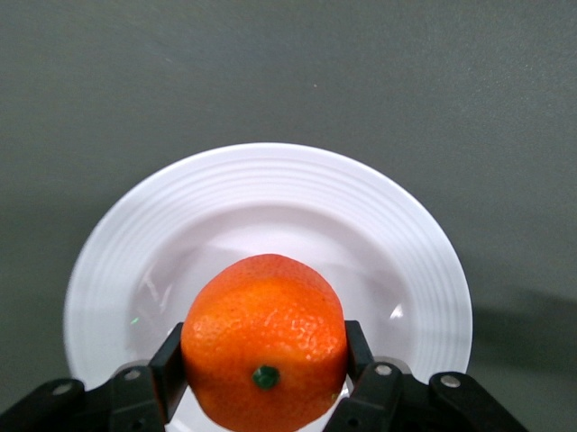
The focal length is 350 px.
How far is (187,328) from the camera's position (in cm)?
12.6

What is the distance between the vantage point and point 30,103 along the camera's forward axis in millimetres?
195

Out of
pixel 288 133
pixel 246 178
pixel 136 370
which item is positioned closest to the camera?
pixel 136 370

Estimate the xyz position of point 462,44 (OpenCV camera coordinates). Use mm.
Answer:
(93, -95, 188)

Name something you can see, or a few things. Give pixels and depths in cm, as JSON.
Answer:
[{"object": "orange", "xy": [263, 346], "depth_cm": 11.5}, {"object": "pale plate", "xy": [271, 199], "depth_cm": 18.6}]

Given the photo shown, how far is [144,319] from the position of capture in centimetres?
20.2

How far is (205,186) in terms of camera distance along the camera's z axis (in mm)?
179

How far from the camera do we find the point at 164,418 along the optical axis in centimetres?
11.6

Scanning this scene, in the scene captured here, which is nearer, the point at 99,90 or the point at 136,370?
the point at 136,370

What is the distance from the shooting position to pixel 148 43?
0.188 meters

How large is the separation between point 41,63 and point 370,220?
19.8cm

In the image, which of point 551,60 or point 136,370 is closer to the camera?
point 136,370

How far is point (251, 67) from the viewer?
0.628ft

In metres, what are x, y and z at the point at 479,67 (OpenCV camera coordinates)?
(0.103, -0.084, 0.191)

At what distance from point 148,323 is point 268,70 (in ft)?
0.527

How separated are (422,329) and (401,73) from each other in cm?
14.2

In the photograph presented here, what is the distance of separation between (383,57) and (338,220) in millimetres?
93

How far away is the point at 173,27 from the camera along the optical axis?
186 millimetres
